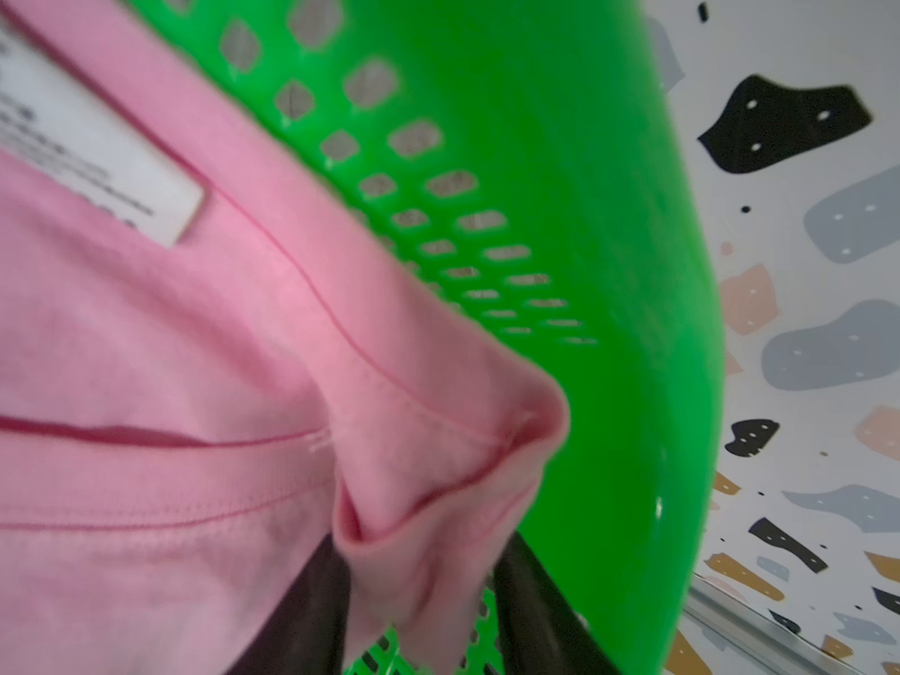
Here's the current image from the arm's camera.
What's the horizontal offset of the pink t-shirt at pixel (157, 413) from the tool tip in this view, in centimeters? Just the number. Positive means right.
-5.7
